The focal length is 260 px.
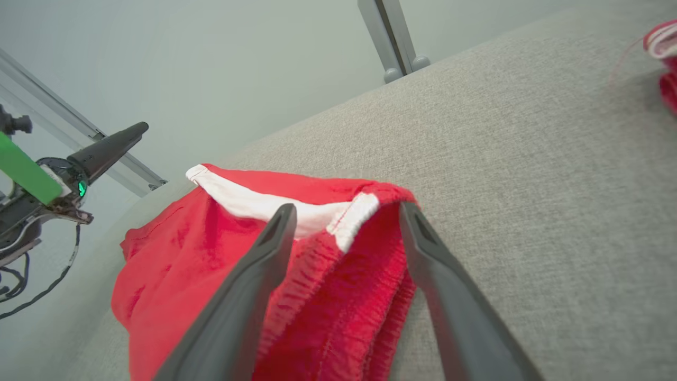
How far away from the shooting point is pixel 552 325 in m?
0.092

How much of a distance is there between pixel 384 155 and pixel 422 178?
4.4 cm

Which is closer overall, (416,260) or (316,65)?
(416,260)

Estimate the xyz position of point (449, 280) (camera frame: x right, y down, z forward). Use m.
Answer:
(0.031, 0.025, 0.071)

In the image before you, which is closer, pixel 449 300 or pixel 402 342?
pixel 449 300

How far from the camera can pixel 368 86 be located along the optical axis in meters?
0.677

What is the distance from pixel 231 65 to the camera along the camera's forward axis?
68.6cm

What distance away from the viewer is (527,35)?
0.736ft

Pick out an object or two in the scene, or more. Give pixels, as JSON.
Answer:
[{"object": "bunched waistband", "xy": [338, 296]}]

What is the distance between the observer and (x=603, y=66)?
0.510 feet

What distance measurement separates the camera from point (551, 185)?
0.405 feet

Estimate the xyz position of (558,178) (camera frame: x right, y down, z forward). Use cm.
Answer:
(10.8, -0.6, 12.4)

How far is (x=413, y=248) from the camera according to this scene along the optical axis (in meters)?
0.086

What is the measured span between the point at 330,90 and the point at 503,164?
0.622 meters

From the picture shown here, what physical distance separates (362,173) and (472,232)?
0.299 ft

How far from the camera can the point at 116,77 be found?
29.45 inches

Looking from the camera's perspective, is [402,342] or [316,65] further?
[316,65]

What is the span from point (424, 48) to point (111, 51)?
831mm
